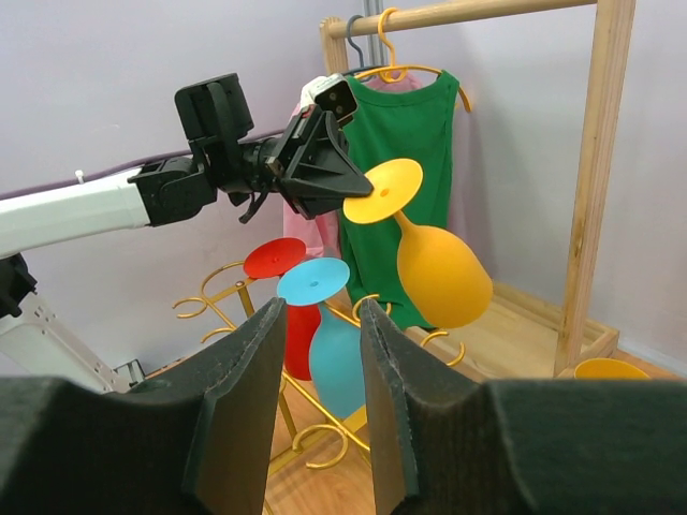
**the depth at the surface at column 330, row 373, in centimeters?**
roughly 44.0 cm

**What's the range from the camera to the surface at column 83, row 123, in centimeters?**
roughly 70.9 cm

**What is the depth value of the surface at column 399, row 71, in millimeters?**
roughly 720 mm

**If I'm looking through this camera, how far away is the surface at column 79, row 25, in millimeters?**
roughly 663 mm

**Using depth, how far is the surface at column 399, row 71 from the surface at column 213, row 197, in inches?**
roughly 17.4 in

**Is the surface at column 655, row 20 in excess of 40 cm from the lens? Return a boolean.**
true

